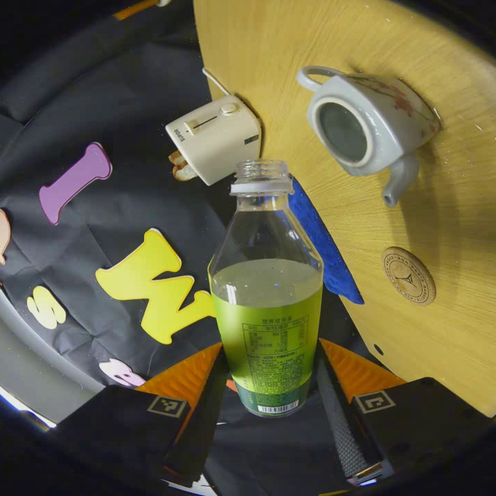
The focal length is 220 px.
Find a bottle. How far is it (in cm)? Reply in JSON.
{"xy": [265, 264], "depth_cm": 9.1}
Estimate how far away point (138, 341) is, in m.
0.56
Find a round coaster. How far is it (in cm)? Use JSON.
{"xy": [406, 271], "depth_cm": 25.7}
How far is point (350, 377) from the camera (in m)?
0.09
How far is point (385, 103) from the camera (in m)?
0.07
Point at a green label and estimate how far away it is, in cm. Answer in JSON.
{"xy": [269, 335], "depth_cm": 8.9}
